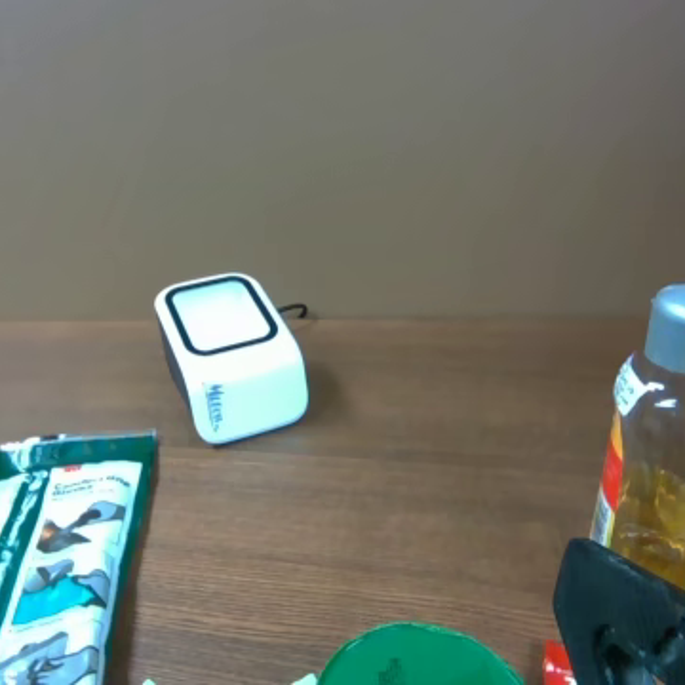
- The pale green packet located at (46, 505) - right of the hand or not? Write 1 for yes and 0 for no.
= 0
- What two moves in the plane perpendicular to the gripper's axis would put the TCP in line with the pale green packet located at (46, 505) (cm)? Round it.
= left: 13, then down: 18
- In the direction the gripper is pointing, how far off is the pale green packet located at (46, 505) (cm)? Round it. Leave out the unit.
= 23
